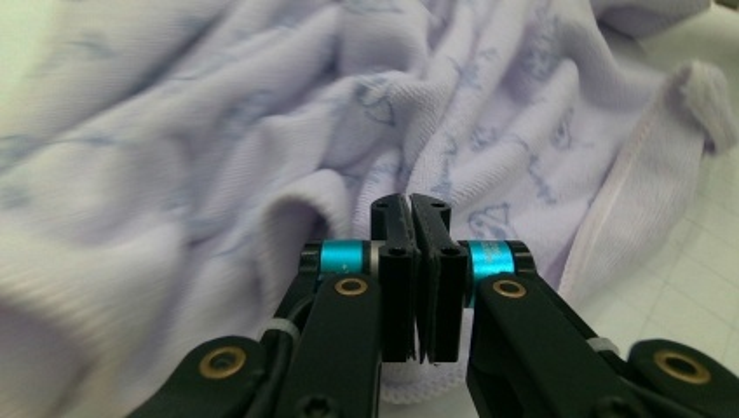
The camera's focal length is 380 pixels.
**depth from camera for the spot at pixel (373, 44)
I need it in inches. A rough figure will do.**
6

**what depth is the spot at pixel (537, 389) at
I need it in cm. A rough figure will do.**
5

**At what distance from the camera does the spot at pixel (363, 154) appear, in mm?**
139

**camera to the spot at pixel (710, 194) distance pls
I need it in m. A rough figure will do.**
0.17

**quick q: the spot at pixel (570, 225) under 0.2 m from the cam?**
yep

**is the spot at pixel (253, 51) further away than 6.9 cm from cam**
yep

